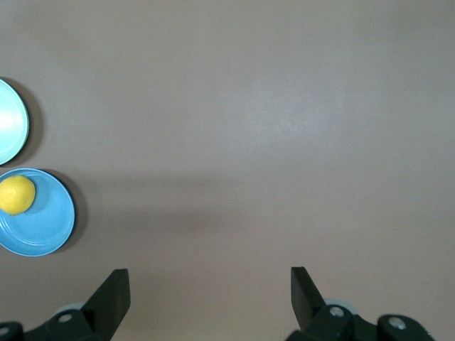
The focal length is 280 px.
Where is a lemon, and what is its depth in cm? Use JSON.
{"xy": [16, 195], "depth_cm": 56.3}
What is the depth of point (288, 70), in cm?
57.5
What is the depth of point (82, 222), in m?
0.620
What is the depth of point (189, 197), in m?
0.608
